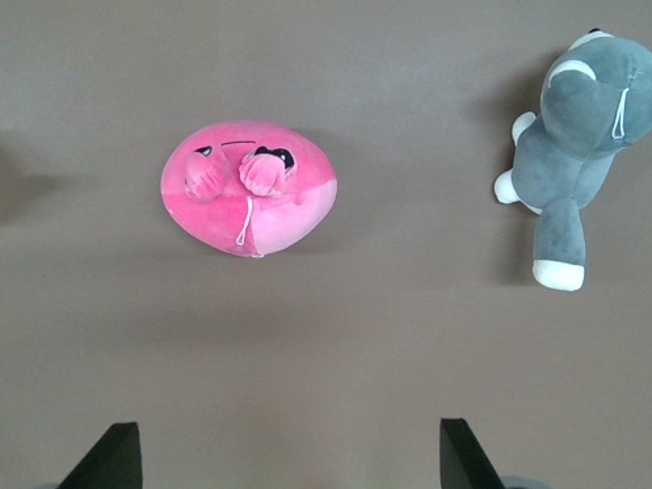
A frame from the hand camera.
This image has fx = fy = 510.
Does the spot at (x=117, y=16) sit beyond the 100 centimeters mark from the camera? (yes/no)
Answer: No.
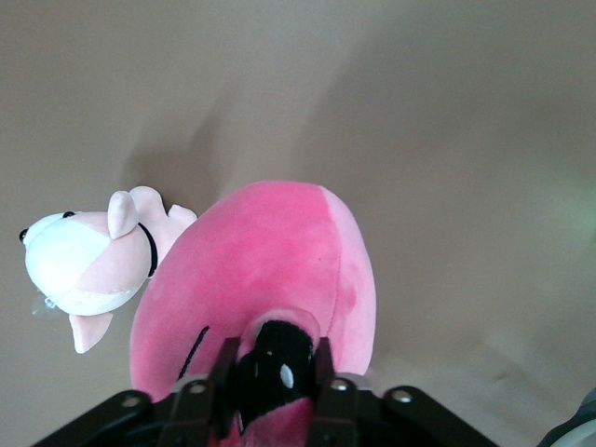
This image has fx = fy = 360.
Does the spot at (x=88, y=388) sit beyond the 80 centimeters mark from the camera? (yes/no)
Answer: No.
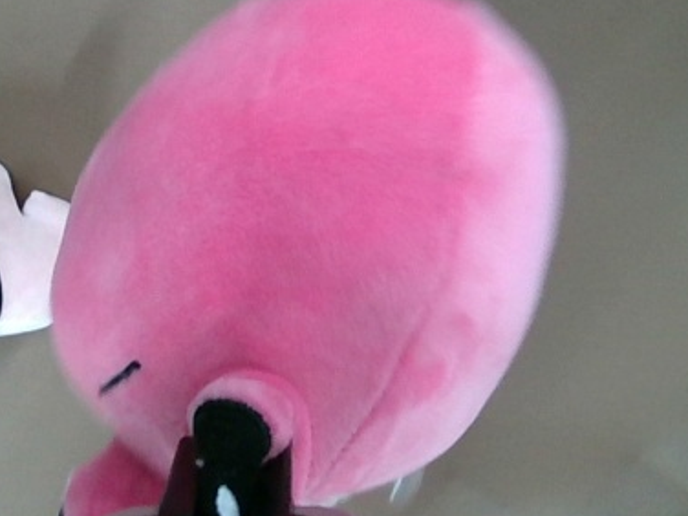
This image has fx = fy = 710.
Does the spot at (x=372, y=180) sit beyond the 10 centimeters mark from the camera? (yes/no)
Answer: Yes.
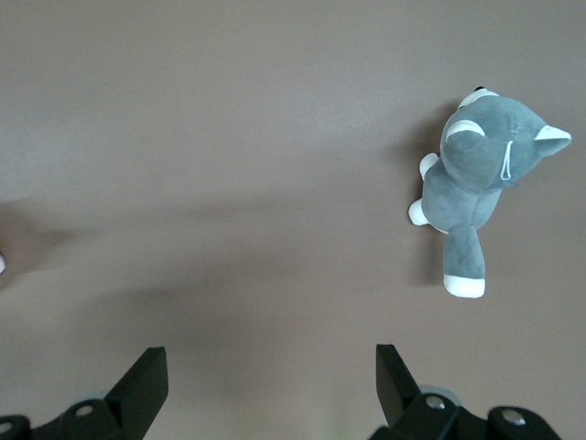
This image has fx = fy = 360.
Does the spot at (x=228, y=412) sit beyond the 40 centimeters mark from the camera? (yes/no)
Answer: Yes.
